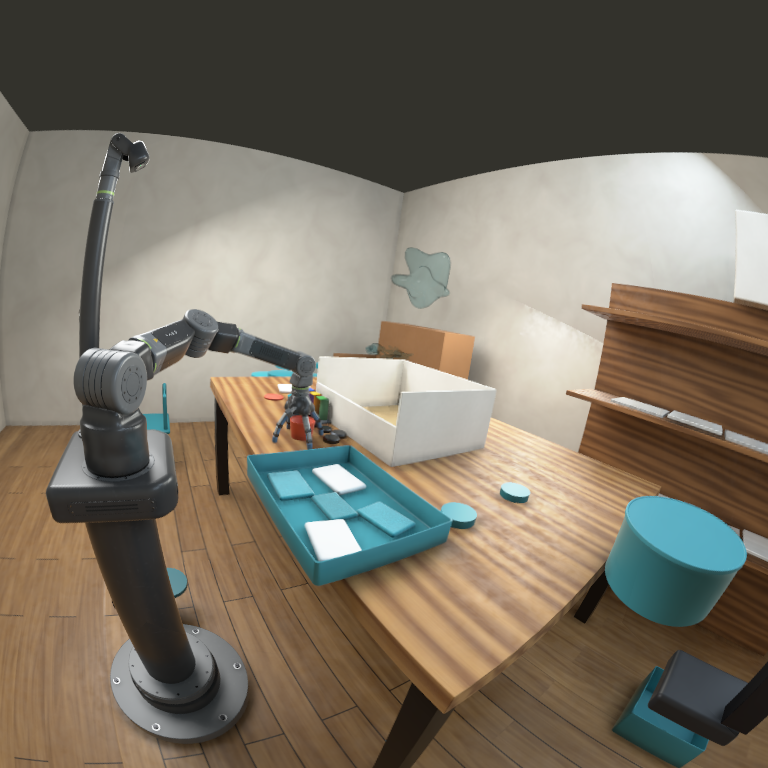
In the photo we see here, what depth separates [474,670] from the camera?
1.251 feet

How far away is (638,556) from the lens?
19.46 inches

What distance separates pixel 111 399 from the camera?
0.478m

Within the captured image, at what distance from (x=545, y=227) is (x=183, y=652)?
3058 mm

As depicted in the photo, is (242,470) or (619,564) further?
(242,470)

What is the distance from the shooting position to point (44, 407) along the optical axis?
206.2 centimetres

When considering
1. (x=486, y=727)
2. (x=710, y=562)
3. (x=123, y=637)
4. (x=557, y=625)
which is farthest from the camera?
(x=557, y=625)

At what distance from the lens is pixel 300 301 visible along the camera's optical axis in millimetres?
3305

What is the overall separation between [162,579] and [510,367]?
255.8 centimetres

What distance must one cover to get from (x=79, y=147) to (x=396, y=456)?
11.384ft

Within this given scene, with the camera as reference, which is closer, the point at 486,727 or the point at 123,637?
the point at 486,727

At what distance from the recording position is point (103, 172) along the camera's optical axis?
497 mm

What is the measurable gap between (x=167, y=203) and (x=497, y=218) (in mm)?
2816

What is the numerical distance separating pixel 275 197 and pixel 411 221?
4.826ft

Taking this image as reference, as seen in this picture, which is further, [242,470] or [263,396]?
[242,470]

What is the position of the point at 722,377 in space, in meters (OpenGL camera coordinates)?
(1.530, 0.029, -1.071)

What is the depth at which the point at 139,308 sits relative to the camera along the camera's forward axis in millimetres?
2447

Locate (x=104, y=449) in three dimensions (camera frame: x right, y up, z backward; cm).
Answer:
(-50.1, -11.7, -48.6)

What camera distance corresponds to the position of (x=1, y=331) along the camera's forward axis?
1.679m

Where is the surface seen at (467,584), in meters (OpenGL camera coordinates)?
(0.157, -0.378, -0.579)

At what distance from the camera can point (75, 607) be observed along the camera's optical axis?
0.804 meters

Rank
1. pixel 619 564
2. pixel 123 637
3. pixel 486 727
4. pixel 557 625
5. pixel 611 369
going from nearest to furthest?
pixel 619 564 → pixel 486 727 → pixel 123 637 → pixel 557 625 → pixel 611 369

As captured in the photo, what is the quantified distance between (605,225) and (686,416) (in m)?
1.437
